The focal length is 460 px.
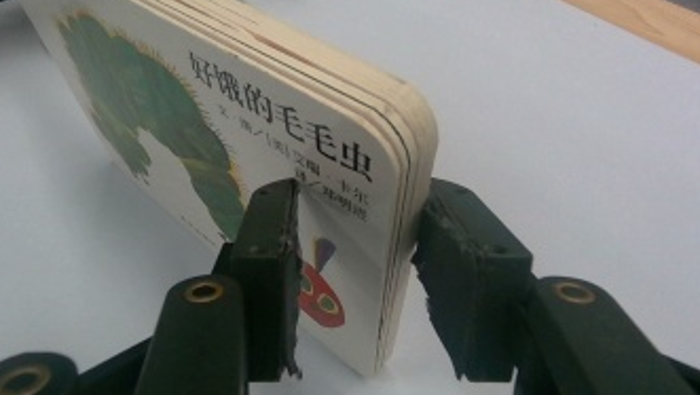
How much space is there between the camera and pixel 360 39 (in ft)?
1.02

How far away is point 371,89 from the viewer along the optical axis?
7.5 centimetres

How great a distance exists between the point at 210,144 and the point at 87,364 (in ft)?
0.38

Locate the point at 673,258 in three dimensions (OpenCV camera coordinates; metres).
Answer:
(0.138, 0.026, 0.206)

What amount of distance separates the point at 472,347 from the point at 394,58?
0.817 feet

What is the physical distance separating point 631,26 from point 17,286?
0.43m

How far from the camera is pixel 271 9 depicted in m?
0.34

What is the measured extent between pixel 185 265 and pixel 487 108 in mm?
184

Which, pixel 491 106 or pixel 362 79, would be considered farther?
pixel 491 106

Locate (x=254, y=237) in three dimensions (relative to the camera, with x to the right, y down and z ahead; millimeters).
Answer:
(-16, 7, 76)

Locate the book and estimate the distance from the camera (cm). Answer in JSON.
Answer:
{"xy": [220, 104], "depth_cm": 9.4}

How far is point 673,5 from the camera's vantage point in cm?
37.3

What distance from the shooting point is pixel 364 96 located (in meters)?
0.07

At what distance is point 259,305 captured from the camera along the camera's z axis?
0.239 ft

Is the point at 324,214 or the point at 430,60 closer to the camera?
the point at 324,214

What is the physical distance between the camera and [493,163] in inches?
9.48

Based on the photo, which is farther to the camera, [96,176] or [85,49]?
[96,176]

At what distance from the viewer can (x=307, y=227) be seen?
0.353 feet
